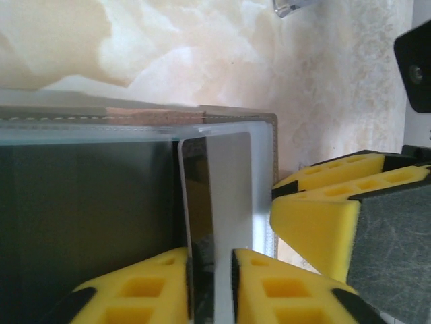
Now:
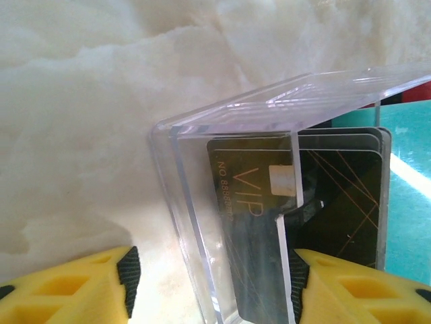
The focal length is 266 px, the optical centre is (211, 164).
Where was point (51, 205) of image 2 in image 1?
out of view
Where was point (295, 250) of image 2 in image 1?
on the gripper
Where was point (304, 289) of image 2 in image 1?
on the gripper
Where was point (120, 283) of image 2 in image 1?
on the gripper
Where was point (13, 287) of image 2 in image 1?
on the gripper
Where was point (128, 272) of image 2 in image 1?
on the gripper
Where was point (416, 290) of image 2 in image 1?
on the gripper
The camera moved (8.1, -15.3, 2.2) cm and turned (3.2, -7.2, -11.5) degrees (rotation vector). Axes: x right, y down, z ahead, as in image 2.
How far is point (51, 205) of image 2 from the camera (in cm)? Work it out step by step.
Same point in image 1: out of view, so can't triangulate
Depth ~ 7.7 cm
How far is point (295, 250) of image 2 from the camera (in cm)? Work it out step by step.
Same point in image 1: it moves with the camera, so can't triangulate
Depth ~ 8.6 cm
